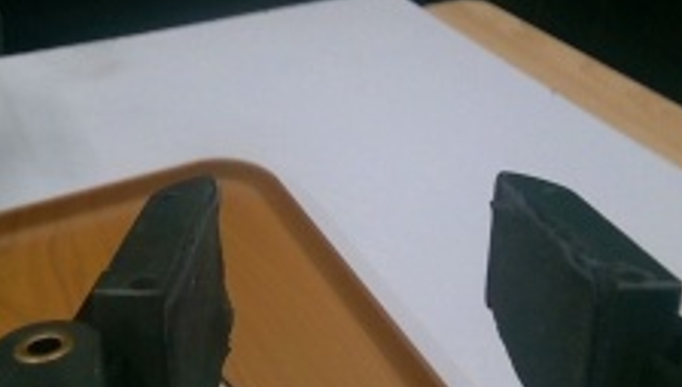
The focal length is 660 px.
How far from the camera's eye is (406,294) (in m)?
0.303

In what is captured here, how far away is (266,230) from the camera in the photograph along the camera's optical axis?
325 mm

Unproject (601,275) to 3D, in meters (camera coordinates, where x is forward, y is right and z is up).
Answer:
(0.073, 0.028, -0.009)

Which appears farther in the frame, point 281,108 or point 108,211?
point 281,108

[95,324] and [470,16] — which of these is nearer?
[95,324]

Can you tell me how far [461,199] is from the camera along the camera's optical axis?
36.1 cm

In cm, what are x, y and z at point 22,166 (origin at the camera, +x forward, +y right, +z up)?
(35.7, -17.7, 1.5)

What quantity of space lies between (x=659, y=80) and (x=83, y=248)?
4.892 feet

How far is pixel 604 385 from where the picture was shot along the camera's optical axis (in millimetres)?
75

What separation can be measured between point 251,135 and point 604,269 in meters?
0.336

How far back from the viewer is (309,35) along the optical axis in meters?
0.511

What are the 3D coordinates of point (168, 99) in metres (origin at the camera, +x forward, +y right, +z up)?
(0.424, -0.112, 0.061)

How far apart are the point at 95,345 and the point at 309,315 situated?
0.225 meters

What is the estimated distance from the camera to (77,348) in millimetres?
62

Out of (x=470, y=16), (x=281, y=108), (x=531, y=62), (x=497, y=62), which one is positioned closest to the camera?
(x=281, y=108)

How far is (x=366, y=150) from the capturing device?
0.391 metres

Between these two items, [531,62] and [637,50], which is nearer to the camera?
[531,62]

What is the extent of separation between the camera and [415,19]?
54.8 centimetres

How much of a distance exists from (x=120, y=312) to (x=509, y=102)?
414 millimetres

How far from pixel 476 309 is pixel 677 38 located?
1381 millimetres

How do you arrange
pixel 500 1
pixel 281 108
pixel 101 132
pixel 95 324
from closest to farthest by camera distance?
pixel 95 324 < pixel 101 132 < pixel 281 108 < pixel 500 1

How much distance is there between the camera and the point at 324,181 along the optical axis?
14.37 inches

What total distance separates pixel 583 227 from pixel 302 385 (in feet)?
0.625
